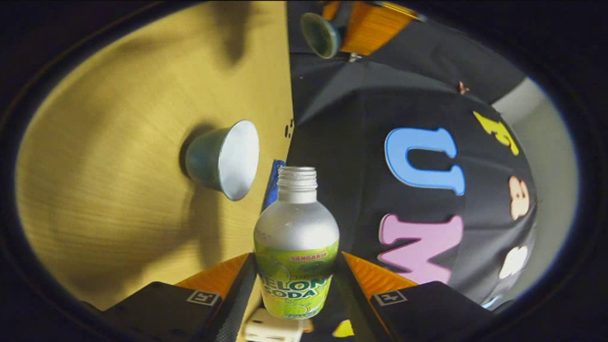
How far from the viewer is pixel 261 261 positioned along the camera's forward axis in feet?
0.359

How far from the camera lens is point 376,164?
0.609 m

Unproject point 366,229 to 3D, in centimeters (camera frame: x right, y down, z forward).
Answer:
(20.1, 20.3, 51.2)

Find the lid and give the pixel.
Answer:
(321, 34)

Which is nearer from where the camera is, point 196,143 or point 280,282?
point 280,282

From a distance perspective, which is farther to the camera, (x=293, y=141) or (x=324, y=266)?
(x=293, y=141)

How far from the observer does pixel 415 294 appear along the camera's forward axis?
0.178 feet

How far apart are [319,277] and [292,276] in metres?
0.022

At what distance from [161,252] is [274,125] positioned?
436 mm

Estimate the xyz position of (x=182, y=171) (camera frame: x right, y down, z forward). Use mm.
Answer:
(-115, -4, 142)

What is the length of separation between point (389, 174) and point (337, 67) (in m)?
0.543

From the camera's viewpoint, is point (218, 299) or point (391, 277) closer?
point (218, 299)

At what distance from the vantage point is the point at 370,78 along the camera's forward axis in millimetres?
594

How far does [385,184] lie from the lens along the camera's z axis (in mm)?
568

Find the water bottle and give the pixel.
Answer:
[296,247]

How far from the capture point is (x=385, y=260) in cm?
44.9

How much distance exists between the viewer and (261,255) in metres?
0.110

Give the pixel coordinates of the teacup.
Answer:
(224, 159)

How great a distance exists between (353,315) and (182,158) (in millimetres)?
196

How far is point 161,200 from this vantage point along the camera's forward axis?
4.44 inches
